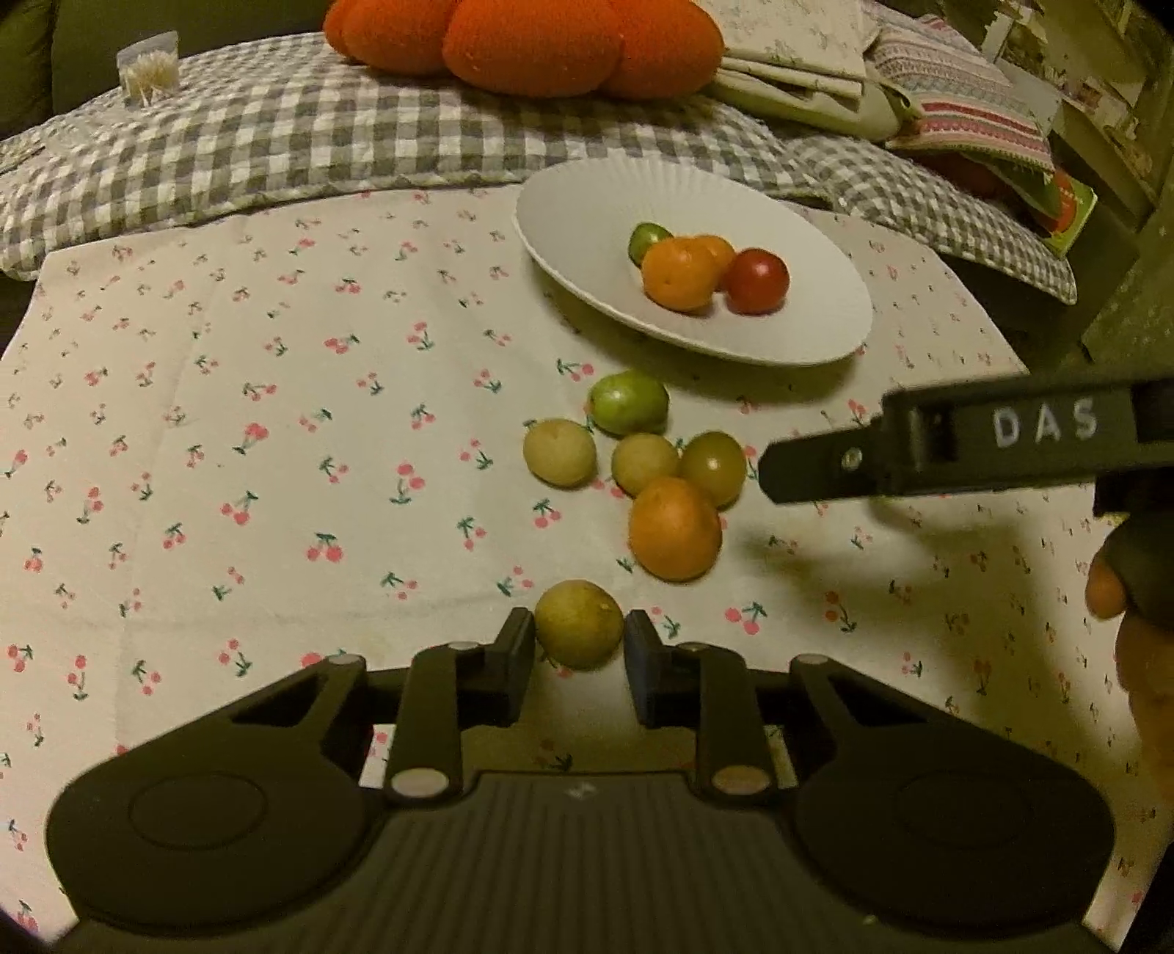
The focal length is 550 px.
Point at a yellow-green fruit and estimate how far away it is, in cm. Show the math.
Position in the image: (579, 624)
Edge pixels: (578, 579), (578, 671)
Apparent size = 671 - 579 = 92 px
Physical size ≈ 2.7 cm
Depth = focal length * physical size / apparent size = 550 * 2.7 / 92 = 16.1 cm
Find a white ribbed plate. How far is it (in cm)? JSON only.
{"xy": [587, 219], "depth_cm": 30.3}
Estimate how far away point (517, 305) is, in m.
0.276
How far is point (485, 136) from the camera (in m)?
0.331
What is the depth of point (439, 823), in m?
0.053
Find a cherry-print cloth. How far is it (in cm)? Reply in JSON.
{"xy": [293, 478], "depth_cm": 20.1}
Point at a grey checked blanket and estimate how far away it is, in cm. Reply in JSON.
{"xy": [293, 147], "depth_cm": 29.0}
